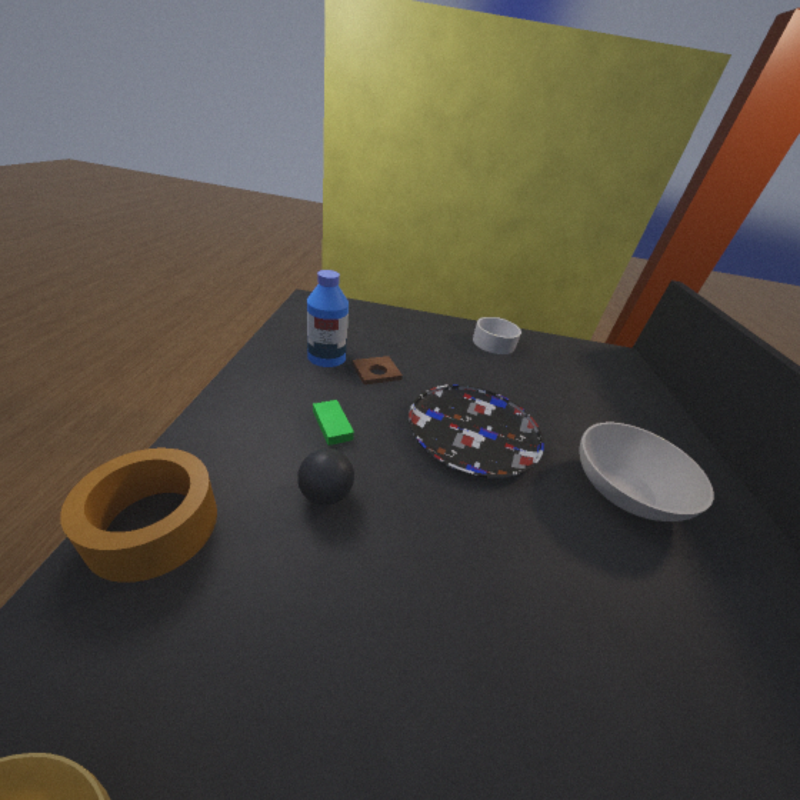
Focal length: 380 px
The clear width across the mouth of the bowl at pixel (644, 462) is 14 cm.
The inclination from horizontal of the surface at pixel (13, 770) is 83°.
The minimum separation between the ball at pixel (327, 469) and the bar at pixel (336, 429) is 5 cm.
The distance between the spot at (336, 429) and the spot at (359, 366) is 16 cm.
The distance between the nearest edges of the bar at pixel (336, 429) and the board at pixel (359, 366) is 7 cm.
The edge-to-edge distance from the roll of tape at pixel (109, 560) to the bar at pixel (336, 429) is 14 cm.
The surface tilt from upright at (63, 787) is 28°.
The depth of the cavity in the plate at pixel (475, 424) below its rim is 1 cm.
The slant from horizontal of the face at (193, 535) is 90°.
